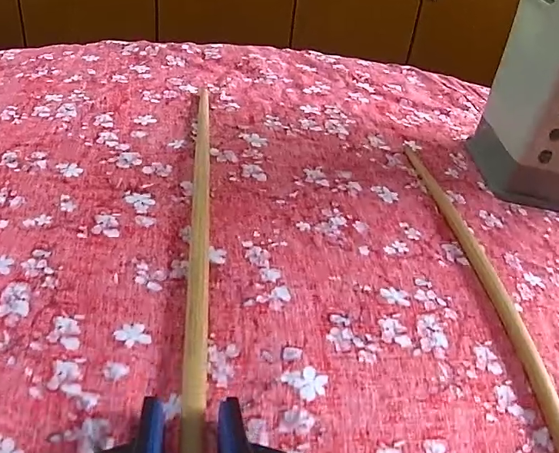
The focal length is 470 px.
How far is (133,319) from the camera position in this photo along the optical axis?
5.63 inches

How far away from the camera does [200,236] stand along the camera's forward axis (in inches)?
6.77

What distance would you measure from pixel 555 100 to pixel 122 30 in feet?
4.049

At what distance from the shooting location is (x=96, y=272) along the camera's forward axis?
0.509ft

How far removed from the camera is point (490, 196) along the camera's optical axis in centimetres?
23.6

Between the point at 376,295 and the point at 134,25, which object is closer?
the point at 376,295

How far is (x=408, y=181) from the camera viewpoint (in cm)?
22.9

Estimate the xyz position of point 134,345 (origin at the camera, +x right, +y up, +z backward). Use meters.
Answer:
(-0.044, -0.036, -0.136)

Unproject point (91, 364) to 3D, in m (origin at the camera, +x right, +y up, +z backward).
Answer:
(-0.055, -0.040, -0.128)

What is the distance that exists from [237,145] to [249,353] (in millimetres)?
116

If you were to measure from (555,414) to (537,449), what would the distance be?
1.4 centimetres

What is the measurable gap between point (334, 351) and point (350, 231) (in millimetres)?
59

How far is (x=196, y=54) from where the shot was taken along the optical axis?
0.998 ft

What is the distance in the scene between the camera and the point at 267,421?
0.125 m

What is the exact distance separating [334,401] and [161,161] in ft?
0.429

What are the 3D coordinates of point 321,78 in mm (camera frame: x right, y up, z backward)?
(30, 98, -302)

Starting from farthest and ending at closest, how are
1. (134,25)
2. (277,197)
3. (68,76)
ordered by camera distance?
(134,25) > (68,76) > (277,197)

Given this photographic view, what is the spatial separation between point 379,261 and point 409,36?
1356 mm

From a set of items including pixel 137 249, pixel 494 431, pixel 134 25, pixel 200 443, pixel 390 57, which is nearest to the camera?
pixel 200 443

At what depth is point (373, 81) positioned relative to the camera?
309 millimetres

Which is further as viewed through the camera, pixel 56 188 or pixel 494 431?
pixel 56 188

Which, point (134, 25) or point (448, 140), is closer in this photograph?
point (448, 140)

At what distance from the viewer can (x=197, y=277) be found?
0.157m
